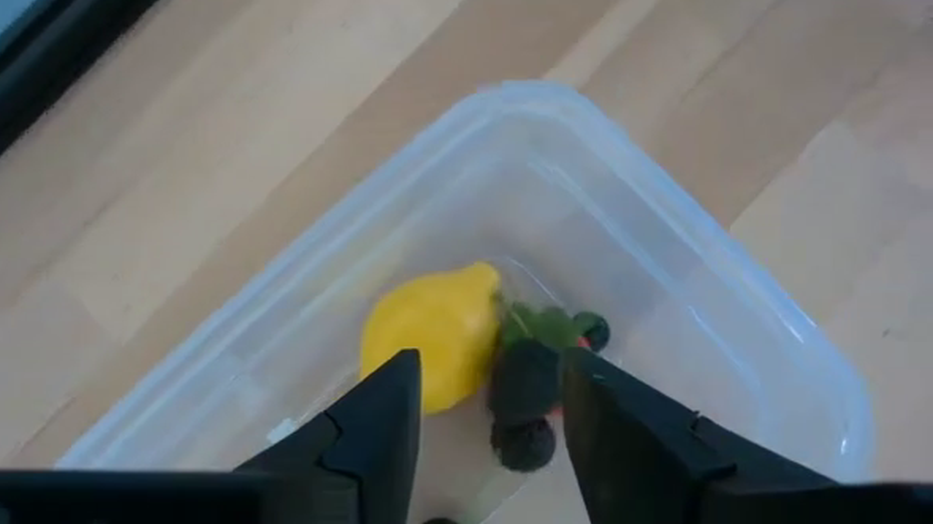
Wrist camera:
The planar move that aligns the end effector with the textured dark berry near (523, 444) is 0.7 inches to the right and 1.8 inches down.
Only counting the approach direction, the textured dark berry near (523, 444) is forward of the fingertip plane by 1.4 inches.
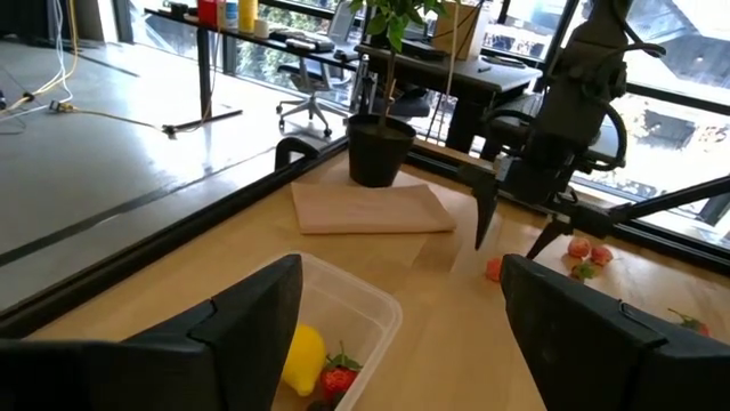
The planar move that aligns the end effector with the container near (354, 313) is 0.9 inches to the left and 5.3 inches down.
Only counting the approach direction, the strawberry near (343, 369) is forward of the fingertip plane by 5.3 inches.
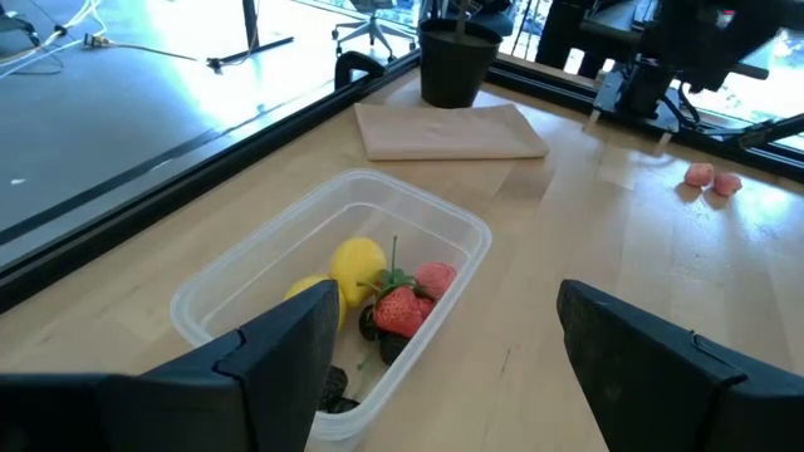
The planar move that aligns the end effector with the strawberry near (397, 313) is 0.6 inches to the left and 3.4 inches down.
Only counting the approach direction, the strawberry near (397, 313) is forward of the fingertip plane by 5.3 inches.
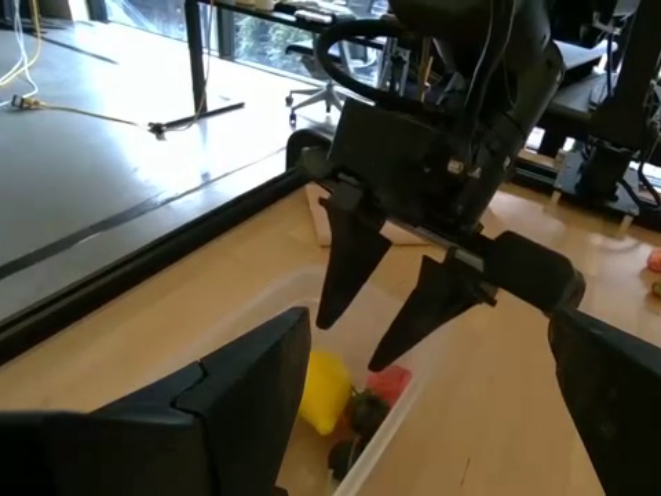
The planar move that aligns the end effector with the container near (351, 338) is 1.7 inches to the left and 5.6 inches down.
Only counting the approach direction, the container near (351, 338) is forward of the fingertip plane by 9.3 inches.
